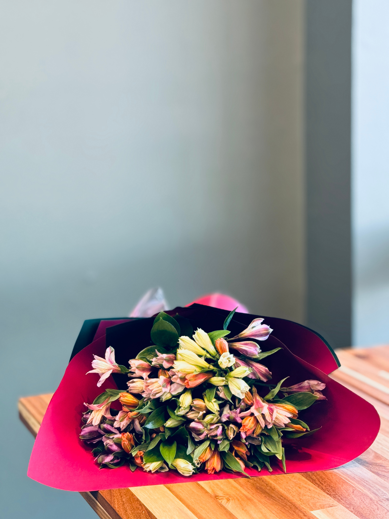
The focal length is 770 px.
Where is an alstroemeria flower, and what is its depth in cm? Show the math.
Pixel: (307, 388)
Edges: (281, 388), (324, 389)
Size in the image = √((324 - 281)² + (389 - 388)²) = 43 px
True size ≈ 5.1 cm
Depth = focal length · true size / size in the image = 770 · 5.1 / 43 = 91.3 cm
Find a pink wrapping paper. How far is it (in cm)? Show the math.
Pixel: (307, 455)
Edges: (38, 437), (370, 406)
Size in the image = √((370 - 38)² + (437 - 406)²) = 333 px
True size ≈ 39.8 cm
Depth = focal length · true size / size in the image = 770 · 39.8 / 333 = 92.0 cm
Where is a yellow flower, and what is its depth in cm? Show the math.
Pixel: (192, 358)
Edges: (177, 352), (211, 367)
Size in the image = √((211 - 177)² + (367 - 352)²) = 37 px
True size ≈ 4.2 cm
Depth = focal length · true size / size in the image = 770 · 4.2 / 37 = 87.4 cm
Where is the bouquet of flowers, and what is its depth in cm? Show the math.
Pixel: (196, 402)
Edges: (84, 412), (320, 394)
Size in the image = √((320 - 84)² + (412 - 394)²) = 237 px
True size ≈ 27.2 cm
Depth = focal length · true size / size in the image = 770 · 27.2 / 237 = 88.4 cm
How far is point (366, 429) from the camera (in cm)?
91.3
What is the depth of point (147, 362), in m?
0.891
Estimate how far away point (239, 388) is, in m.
0.851
